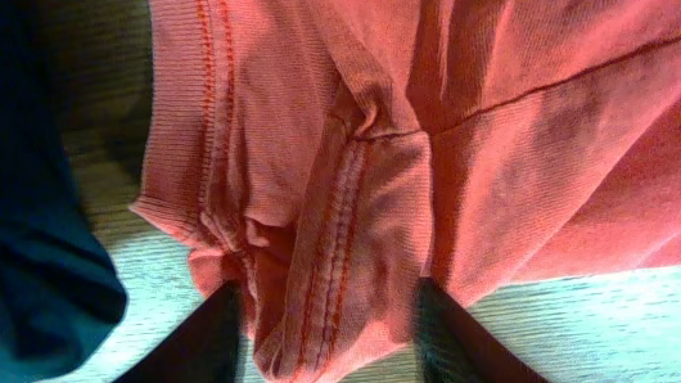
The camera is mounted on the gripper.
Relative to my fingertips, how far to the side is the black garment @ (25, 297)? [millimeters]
left by 77
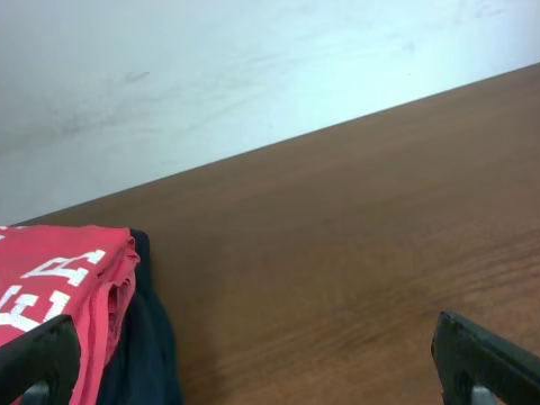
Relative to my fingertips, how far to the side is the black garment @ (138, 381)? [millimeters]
left by 81
